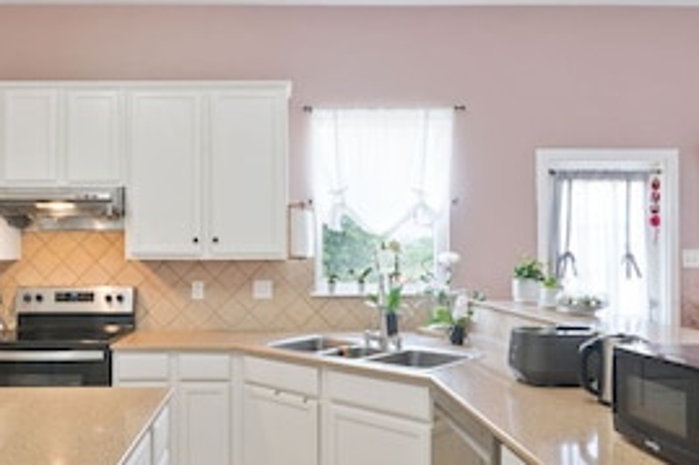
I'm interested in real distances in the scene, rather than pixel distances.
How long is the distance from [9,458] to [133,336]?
7.21 ft

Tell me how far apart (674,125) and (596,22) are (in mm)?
797

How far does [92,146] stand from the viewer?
364cm

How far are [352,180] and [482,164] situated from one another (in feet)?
2.63

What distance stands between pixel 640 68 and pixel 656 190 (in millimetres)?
755

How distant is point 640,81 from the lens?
432cm

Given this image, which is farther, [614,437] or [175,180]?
[175,180]

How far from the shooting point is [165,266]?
12.9 ft

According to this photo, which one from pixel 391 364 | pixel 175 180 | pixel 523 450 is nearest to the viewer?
pixel 523 450

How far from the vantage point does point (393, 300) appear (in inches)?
134

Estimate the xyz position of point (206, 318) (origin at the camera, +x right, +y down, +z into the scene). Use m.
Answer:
(-0.89, 0.52, 3.95)

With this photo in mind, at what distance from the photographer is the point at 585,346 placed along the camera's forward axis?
2.15 meters

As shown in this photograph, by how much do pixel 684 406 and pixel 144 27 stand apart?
352 centimetres

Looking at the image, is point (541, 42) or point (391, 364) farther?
point (541, 42)

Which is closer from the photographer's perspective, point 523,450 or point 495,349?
point 523,450

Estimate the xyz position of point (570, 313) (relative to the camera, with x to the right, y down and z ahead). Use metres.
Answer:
(0.87, 0.33, 2.78)

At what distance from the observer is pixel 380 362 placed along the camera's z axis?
10.0 ft

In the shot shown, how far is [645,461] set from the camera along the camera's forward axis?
160 centimetres

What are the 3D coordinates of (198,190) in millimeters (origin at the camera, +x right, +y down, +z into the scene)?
(-873, -230, 3713)

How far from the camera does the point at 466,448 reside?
7.00 ft

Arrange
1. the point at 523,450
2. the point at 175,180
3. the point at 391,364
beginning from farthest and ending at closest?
the point at 175,180 > the point at 391,364 > the point at 523,450

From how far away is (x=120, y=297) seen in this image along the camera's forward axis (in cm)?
383

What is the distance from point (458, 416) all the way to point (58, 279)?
2.67m
